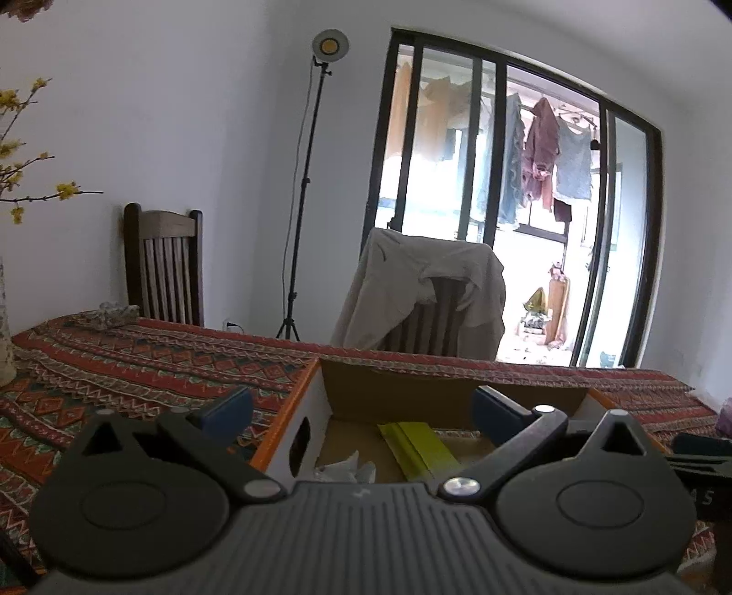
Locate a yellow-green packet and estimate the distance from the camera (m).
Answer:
(421, 446), 0.275 m

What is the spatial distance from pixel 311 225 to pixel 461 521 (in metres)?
1.85

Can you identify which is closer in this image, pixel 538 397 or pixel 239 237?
pixel 538 397

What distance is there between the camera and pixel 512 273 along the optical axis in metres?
3.54

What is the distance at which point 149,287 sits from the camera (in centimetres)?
74.6

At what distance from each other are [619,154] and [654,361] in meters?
1.76

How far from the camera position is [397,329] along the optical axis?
3.839 ft

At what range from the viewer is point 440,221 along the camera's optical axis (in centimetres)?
202.5

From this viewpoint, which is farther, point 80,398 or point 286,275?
point 286,275

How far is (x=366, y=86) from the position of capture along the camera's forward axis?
169.9cm

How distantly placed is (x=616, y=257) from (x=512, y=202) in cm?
100.5

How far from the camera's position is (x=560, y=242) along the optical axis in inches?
138.75

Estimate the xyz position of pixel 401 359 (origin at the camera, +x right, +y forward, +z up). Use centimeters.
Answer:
(6.5, 57.6, -9.2)

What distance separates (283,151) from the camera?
170.2cm

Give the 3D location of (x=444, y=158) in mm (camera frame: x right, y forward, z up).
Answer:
(512, 1984, 928)

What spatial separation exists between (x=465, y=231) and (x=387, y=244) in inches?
40.90

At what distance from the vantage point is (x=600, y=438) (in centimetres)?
6.9

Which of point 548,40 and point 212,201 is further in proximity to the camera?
point 548,40
